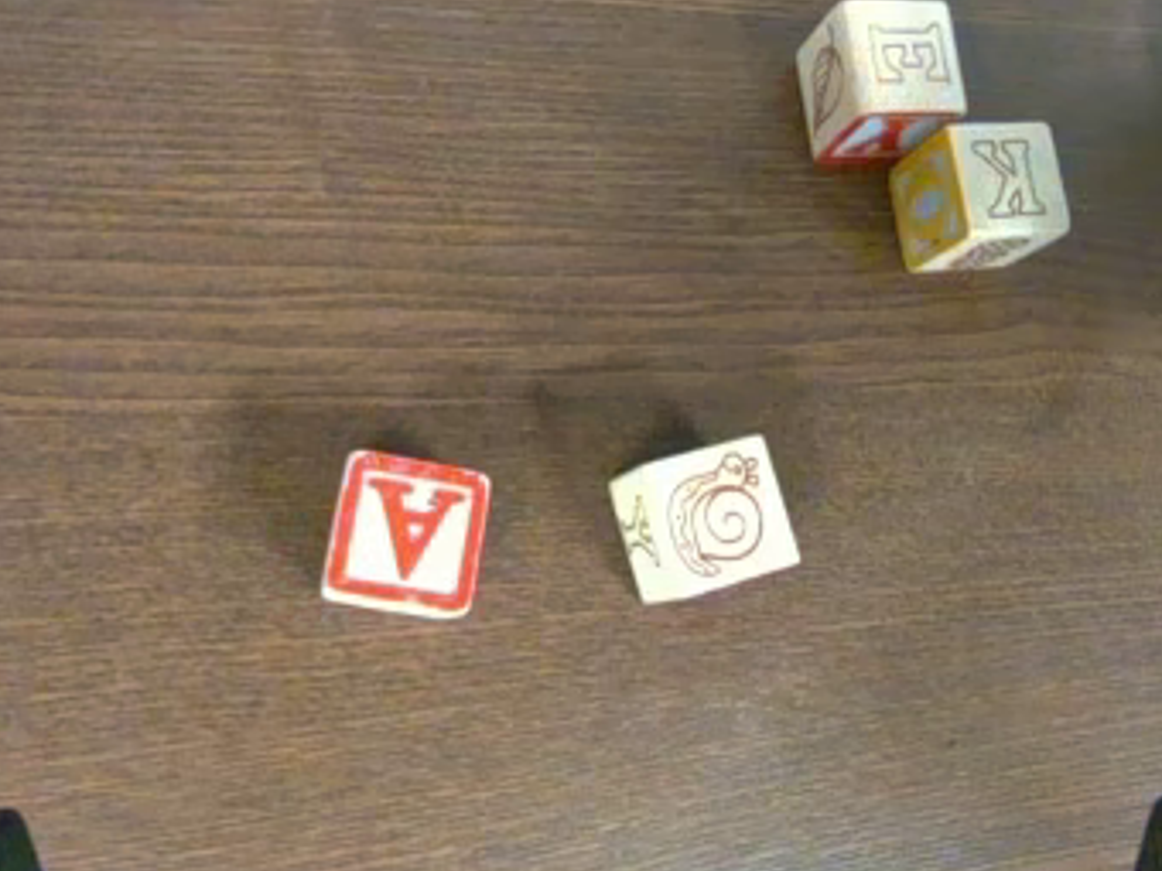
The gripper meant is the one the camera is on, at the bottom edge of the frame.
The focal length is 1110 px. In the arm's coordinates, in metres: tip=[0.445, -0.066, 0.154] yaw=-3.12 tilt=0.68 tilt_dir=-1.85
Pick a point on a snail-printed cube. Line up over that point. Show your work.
Snail-printed cube: at (698, 503)
Spot straight below the gripper: (420, 753)
Offset right in the picture ≈ 0.055 m
Offset up in the picture ≈ 0.055 m
Picture right, in the arm's axes = (cos(yaw), sin(yaw)) = (cos(-3.12), sin(-3.12)) = (-1.000, -0.022)
Picture up, in the arm's axes = (-sin(yaw), cos(yaw)) = (0.022, -1.000)
Move = offset right · picture right + offset up · picture up = 0.055 · (-1.000, -0.022) + 0.055 · (0.022, -1.000) = (-0.054, -0.056) m
Goal = tip + move = (0.445, -0.066) + (-0.054, -0.056) = (0.391, -0.122) m
Length of the move = √((-0.054)² + (-0.056)²) = 0.078 m
Lined up before moving (within 0.02 m)? 0.078 ≥ 0.02, so no
